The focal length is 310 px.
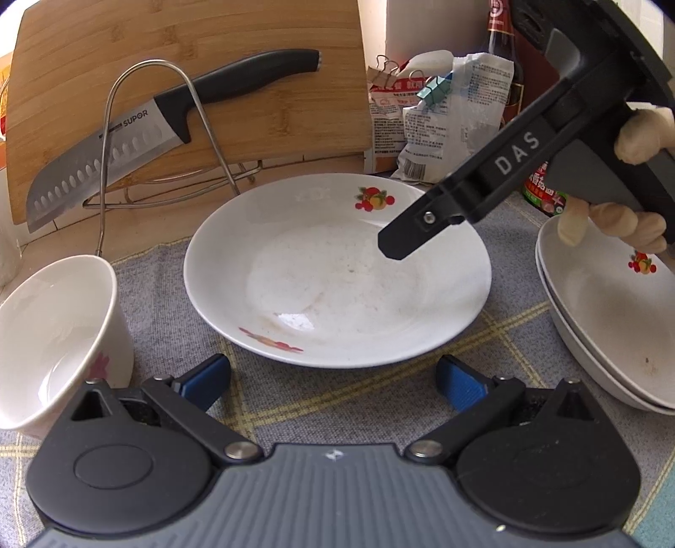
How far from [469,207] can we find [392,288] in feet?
0.317

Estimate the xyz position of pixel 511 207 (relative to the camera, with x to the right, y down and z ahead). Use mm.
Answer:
(188, -80, 290)

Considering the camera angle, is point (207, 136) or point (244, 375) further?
point (207, 136)

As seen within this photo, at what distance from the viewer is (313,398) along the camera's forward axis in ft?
0.469

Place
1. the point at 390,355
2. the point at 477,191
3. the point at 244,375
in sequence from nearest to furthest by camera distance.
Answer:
the point at 477,191
the point at 390,355
the point at 244,375

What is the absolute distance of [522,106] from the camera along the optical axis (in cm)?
28.6

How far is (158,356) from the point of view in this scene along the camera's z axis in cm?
15.4

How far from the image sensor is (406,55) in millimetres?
311

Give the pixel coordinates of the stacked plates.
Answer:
[612,321]

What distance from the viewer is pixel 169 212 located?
272mm

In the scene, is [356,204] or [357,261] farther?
[356,204]

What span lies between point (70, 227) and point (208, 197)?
7.30 inches

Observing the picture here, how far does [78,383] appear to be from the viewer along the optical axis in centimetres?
8.5

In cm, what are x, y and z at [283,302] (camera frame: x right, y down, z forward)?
(-3.0, 1.1, 18.1)

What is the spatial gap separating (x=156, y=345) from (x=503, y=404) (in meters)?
0.174

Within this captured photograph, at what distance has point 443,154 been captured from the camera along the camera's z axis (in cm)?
28.8

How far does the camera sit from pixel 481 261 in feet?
0.562

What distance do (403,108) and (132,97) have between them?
0.251m
